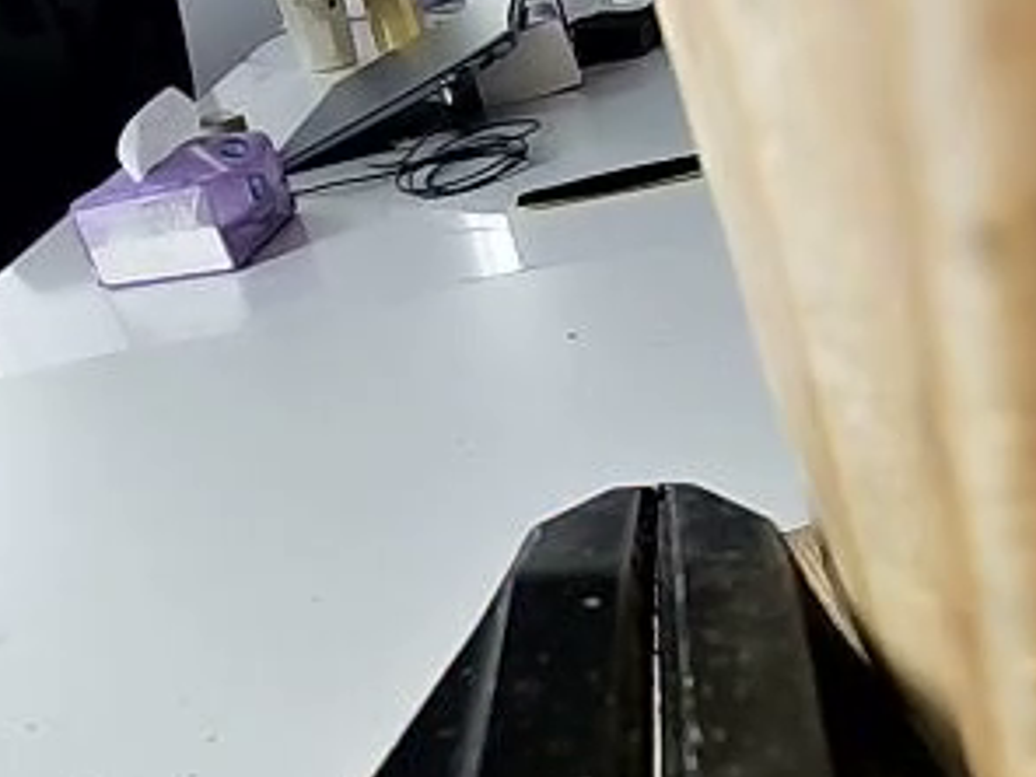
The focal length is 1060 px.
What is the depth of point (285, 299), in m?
0.636
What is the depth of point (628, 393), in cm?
45.9
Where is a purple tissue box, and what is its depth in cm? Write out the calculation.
Location: (215, 201)
Endpoints: (88, 255), (286, 176)
Apparent span = √((286 − 88)² + (255 − 176)²) = 213 px
True span ≈ 14.0 cm
Depth = focal length × true span / apparent span = 1060 × 14.0 / 213 = 69.7 cm
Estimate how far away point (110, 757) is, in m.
0.321
